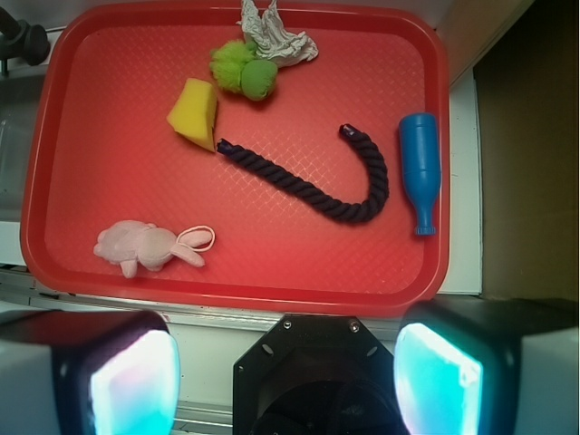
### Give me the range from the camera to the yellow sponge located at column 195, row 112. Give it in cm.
28.4 cm

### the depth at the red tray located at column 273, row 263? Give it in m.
0.292 m

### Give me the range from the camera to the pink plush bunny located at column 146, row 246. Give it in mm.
269 mm

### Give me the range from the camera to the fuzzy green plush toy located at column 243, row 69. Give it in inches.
11.2 in

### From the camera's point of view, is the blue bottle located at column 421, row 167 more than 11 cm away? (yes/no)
yes

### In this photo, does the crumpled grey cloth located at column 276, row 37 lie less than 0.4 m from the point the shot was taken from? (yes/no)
yes

